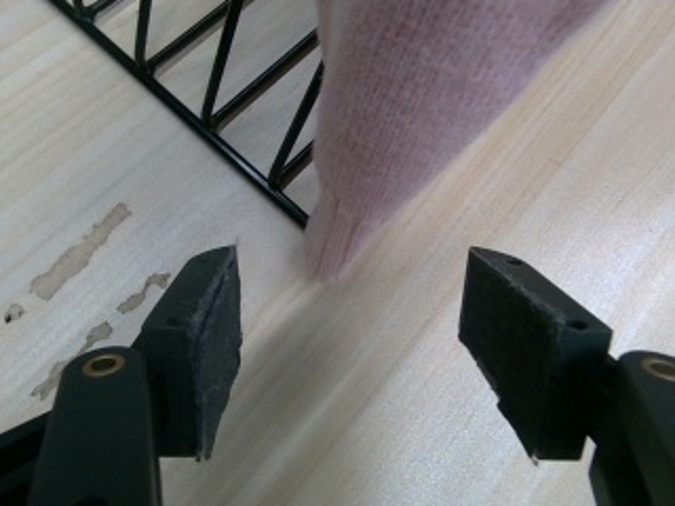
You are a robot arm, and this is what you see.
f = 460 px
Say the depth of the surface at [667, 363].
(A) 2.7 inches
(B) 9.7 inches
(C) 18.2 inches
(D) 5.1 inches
(A)
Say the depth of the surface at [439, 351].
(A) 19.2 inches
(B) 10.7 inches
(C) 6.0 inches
(C)
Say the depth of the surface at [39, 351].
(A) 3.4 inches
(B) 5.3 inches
(B)
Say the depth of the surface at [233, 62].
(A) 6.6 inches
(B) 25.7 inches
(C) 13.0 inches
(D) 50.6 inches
(A)
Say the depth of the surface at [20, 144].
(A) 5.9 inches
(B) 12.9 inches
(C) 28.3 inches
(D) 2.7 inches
(A)
